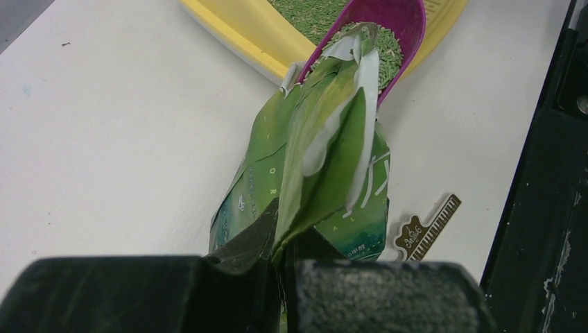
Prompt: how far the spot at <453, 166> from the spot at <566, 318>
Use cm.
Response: 19.2 cm

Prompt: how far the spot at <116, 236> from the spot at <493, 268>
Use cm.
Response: 42.9 cm

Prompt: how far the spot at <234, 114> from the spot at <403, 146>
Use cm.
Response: 22.0 cm

